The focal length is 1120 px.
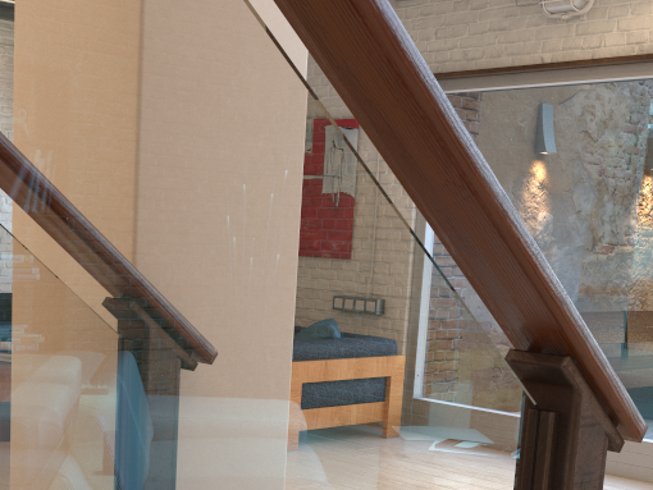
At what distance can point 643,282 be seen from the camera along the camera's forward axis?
21.3 ft

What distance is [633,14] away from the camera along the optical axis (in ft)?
21.4

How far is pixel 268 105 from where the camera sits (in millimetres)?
1070

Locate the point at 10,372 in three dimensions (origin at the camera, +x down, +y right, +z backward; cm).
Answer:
(10, -25, -87)

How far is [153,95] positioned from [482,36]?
641 cm

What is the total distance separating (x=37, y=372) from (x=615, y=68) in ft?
20.0

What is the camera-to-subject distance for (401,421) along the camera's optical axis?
1.24 m

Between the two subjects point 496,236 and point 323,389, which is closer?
point 323,389

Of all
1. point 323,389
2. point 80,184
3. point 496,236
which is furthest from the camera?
point 496,236

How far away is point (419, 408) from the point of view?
1.26 metres

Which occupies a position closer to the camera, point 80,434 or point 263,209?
point 80,434

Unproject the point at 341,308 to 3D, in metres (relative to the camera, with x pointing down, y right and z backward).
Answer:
(0.07, 0.01, -1.16)

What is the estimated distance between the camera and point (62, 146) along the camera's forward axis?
2.97 ft

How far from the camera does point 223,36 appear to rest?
1.03 metres

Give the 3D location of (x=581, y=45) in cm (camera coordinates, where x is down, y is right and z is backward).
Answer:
(-109, 142, -672)

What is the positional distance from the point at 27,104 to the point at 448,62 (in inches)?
261

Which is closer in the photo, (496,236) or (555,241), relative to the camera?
(496,236)

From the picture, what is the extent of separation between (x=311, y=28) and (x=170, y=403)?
40 cm

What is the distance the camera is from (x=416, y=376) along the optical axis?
4.12ft

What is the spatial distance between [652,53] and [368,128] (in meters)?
5.52

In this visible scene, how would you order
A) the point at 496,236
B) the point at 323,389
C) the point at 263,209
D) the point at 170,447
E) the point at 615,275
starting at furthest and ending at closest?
the point at 615,275 > the point at 496,236 > the point at 323,389 > the point at 263,209 > the point at 170,447

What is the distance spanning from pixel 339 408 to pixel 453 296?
214 millimetres

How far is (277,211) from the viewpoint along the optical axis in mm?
1085
